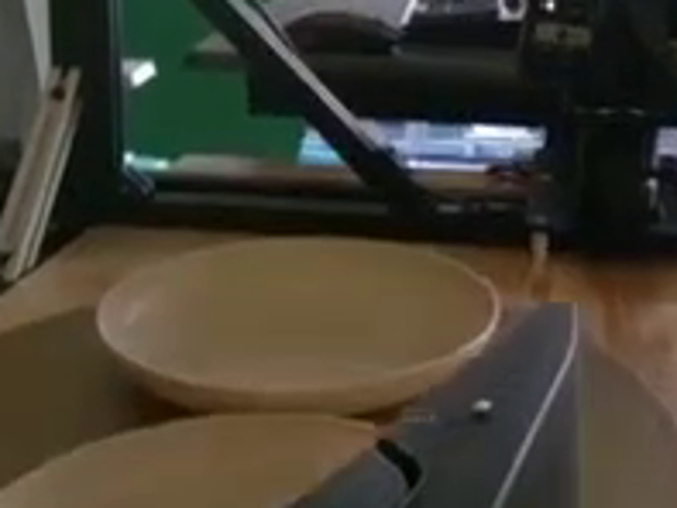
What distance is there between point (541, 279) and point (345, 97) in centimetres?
47.7

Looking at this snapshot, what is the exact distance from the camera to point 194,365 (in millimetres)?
589

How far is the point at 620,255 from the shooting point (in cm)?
75.0

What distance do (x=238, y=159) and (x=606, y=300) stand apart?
1.189 feet

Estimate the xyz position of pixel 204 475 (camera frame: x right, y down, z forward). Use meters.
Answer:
(-0.051, 0.090, 0.494)

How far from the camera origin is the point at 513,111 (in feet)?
3.63

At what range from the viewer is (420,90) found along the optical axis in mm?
1104

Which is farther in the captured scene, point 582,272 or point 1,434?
point 582,272

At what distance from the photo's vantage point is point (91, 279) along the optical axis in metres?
0.72

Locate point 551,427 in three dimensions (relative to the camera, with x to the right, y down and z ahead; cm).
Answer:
(1.6, 1.3, 8.2)

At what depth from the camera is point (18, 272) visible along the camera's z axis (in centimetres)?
72.5

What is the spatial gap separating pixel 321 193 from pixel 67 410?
1.077ft

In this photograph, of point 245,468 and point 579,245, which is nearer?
point 245,468

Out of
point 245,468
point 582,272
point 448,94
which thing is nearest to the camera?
point 245,468

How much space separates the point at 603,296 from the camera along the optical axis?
682mm

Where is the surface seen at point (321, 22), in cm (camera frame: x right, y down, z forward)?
(-1.4, -24.0, 117.4)

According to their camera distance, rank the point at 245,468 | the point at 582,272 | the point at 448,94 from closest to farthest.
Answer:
1. the point at 245,468
2. the point at 582,272
3. the point at 448,94

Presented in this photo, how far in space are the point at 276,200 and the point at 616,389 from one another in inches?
13.45

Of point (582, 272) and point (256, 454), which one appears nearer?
point (256, 454)

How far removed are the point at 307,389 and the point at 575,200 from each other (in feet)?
1.01

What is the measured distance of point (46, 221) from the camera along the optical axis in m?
0.80

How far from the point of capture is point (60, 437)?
53.3 centimetres

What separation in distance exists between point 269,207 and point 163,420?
0.975 ft
